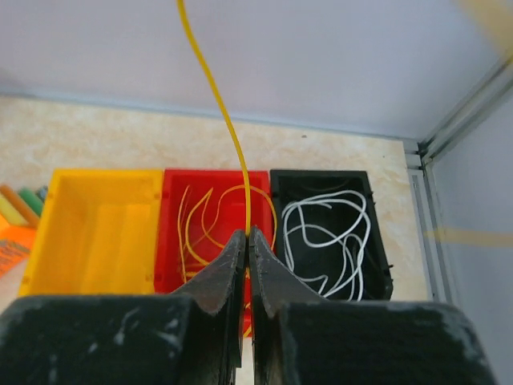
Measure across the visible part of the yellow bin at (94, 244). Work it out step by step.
Actual span ≈ 11.8 cm
Edge pixels: (37, 232), (156, 233)
Span in the image = √((156 - 37)² + (233 - 232)²) = 119 px
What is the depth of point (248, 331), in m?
0.095
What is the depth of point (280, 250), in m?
0.328
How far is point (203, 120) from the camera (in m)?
0.492
